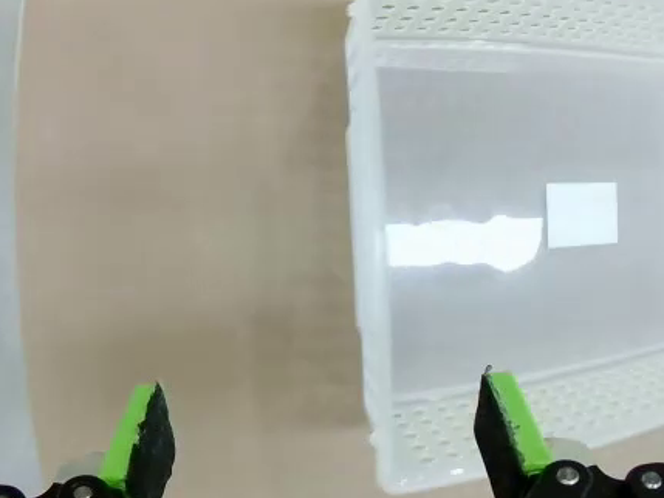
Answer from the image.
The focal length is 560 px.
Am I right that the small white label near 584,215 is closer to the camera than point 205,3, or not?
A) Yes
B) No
B
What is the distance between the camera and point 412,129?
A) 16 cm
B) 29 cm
B
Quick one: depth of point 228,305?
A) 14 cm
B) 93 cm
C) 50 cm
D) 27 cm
D
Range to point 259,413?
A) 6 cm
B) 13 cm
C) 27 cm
C
